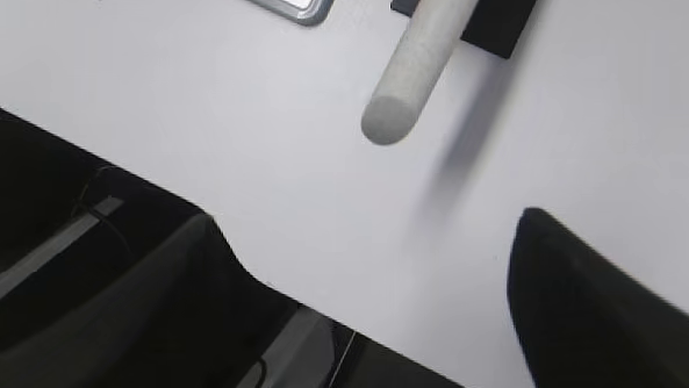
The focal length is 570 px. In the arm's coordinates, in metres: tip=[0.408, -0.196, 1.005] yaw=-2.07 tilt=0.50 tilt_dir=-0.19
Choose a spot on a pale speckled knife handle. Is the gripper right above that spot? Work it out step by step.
Pale speckled knife handle: at (447, 4)
Spot straight below the gripper: (424, 198)
Offset right in the picture ≈ 0.016 m
Offset up in the picture ≈ 0.075 m
Picture right, in the arm's axes = (cos(yaw), sin(yaw)) = (cos(-2.07), sin(-2.07)) = (-0.479, -0.878)
Picture up, in the arm's axes = (-sin(yaw), cos(yaw)) = (0.878, -0.479)
Move = offset right · picture right + offset up · picture up = 0.016 · (-0.479, -0.878) + 0.075 · (0.878, -0.479) = (0.058, -0.050) m
New position = tip + move = (0.408, -0.196) + (0.058, -0.050) = (0.466, -0.246) m
Length of the move = √(0.058² + (-0.050)²) = 0.077 m
Lined up (within 0.02 m)? 0.077 ≥ 0.02, so no
